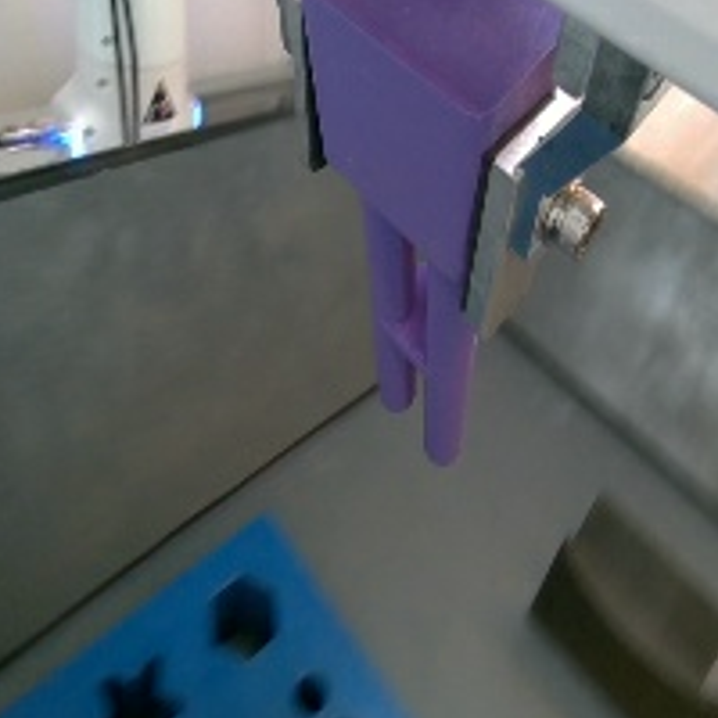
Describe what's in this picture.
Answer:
A gripper is holding a purple part with two prongs above a grey surface, with a blue board with shaped holes below and part of a white robot in the background.
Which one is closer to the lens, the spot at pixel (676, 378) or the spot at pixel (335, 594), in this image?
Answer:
the spot at pixel (335, 594)
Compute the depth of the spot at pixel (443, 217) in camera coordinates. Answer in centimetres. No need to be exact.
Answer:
13 centimetres
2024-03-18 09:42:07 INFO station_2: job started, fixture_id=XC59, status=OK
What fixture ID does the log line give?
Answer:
The fixture ID is XC59.
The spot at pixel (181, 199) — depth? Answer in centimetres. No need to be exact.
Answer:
44 centimetres
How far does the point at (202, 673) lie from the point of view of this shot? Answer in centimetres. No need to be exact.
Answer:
33 centimetres
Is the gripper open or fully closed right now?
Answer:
It's partly open, with its jaws clamped on a purple part.
